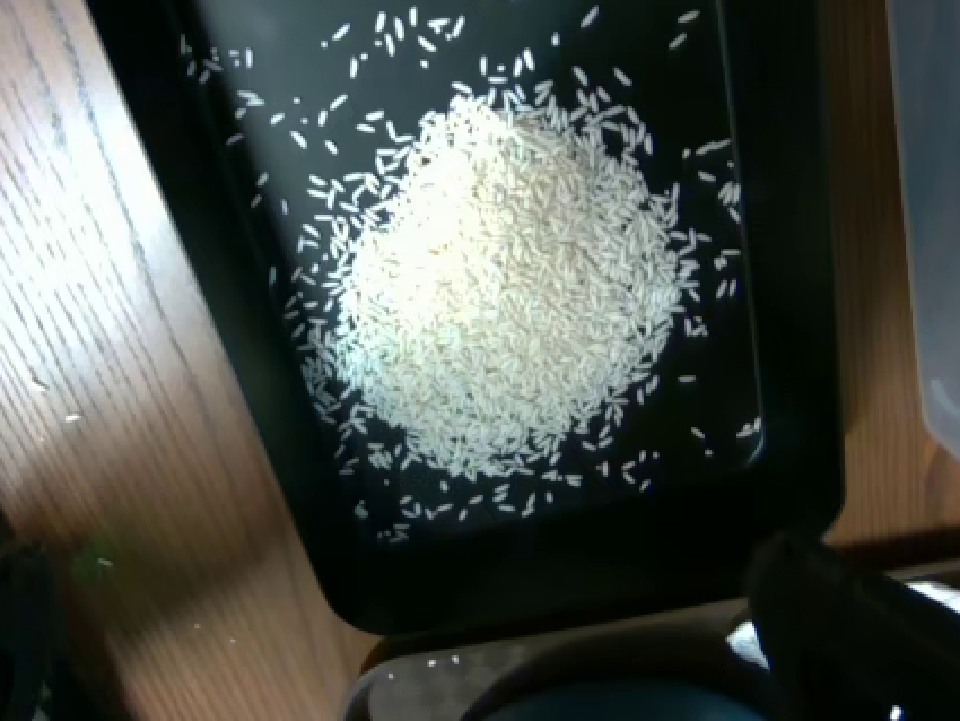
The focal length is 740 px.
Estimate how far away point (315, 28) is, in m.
0.230
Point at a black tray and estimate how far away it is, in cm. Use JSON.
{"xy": [626, 550], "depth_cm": 29.7}
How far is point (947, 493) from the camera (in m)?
0.296
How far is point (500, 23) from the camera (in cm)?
22.9
